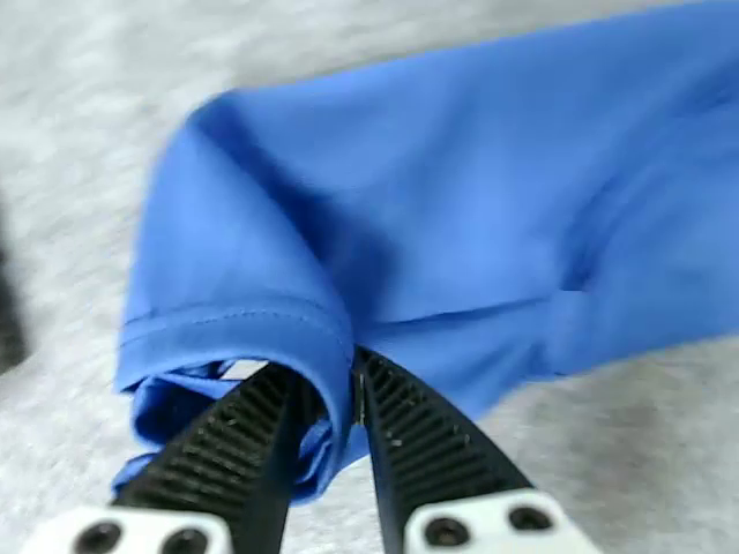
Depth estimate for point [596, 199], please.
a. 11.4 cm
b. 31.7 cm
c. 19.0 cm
c
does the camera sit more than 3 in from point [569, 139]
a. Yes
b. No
a
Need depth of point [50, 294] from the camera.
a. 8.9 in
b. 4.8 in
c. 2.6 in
a
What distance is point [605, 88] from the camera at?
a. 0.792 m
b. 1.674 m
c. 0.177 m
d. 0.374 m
c
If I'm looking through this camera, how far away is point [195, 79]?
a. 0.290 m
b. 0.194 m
b
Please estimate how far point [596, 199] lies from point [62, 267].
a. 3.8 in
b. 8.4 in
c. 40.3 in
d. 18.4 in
b
